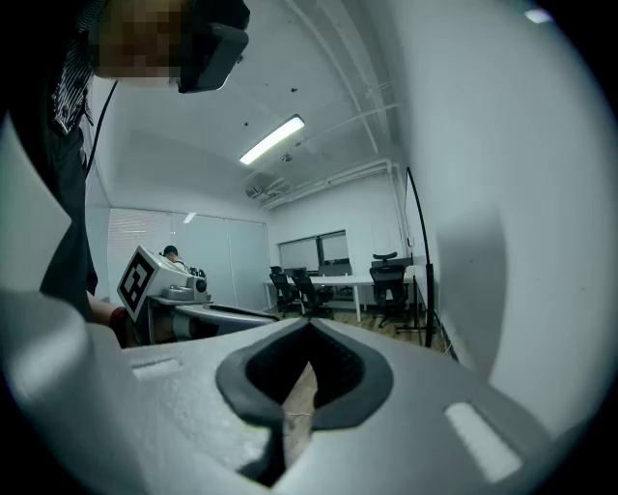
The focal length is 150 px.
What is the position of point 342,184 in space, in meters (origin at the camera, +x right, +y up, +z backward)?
(0.676, 1.433, -3.125)

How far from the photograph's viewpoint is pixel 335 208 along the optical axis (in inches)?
126.78

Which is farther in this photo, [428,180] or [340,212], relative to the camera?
[340,212]

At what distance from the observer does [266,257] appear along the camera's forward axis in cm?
375.3

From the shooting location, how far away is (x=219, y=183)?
2.897 meters

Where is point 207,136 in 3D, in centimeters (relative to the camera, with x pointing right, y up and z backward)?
(-194.5, 203.9, -195.7)

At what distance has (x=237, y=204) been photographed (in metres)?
3.230

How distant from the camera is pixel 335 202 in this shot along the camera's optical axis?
3.216m

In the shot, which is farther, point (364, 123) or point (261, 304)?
point (261, 304)

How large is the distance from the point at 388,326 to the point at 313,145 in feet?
11.719

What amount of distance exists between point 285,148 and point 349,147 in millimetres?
1338

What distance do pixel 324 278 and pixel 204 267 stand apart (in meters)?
2.458

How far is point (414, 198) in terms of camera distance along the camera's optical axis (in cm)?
75.5

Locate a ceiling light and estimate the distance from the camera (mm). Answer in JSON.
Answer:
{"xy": [273, 140], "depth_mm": 1677}

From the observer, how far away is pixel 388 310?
2.270m

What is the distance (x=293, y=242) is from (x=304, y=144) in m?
2.344

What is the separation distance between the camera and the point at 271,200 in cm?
363.5

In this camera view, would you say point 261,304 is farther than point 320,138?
Yes
